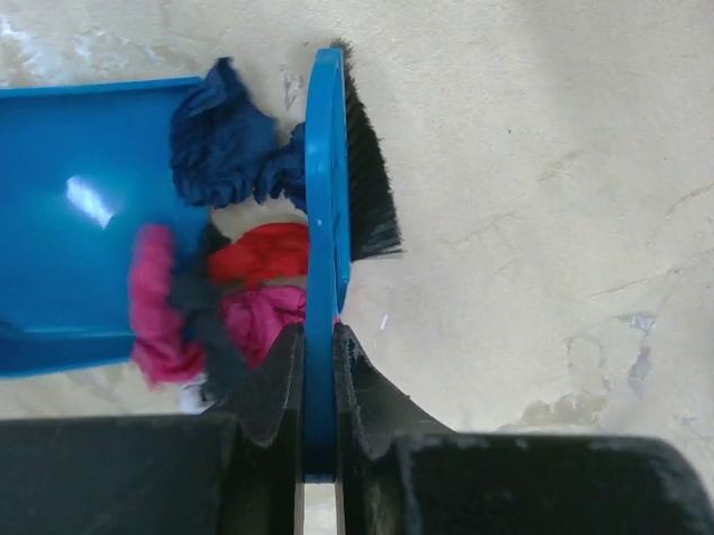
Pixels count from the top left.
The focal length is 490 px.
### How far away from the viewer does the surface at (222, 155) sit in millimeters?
190

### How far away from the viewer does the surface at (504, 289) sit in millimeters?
267

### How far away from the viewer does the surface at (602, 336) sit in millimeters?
297

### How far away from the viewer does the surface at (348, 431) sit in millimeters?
72

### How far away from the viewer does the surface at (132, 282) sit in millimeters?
195

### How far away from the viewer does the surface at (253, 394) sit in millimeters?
89

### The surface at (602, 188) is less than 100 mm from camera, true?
no

